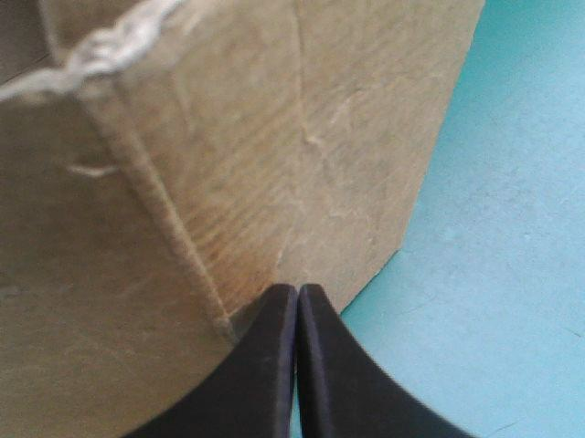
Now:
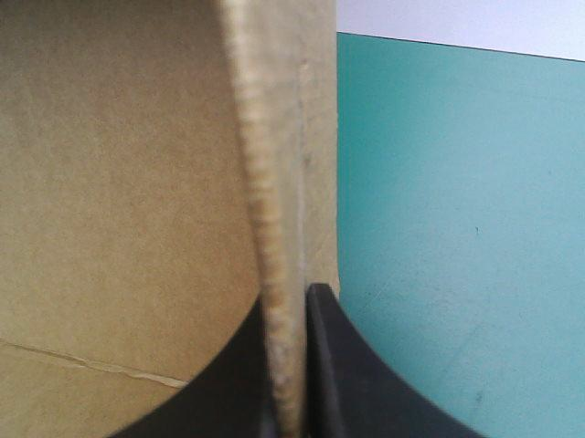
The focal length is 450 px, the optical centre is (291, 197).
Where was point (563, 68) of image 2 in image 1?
out of view
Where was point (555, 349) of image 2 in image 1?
out of view
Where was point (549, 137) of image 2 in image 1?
out of view
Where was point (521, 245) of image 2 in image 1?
out of view
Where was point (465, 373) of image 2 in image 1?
out of view
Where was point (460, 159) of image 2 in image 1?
out of view
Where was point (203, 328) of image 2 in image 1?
out of view
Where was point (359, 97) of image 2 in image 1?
out of view
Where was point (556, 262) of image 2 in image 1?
out of view
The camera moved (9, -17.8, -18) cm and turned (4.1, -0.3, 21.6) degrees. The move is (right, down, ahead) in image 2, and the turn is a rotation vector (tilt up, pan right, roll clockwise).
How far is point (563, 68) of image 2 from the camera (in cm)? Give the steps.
Match in image 1: out of view, so can't triangulate
Depth: about 46.5 cm
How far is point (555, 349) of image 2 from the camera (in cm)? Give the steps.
Match in image 1: out of view, so can't triangulate
Depth: about 36.4 cm
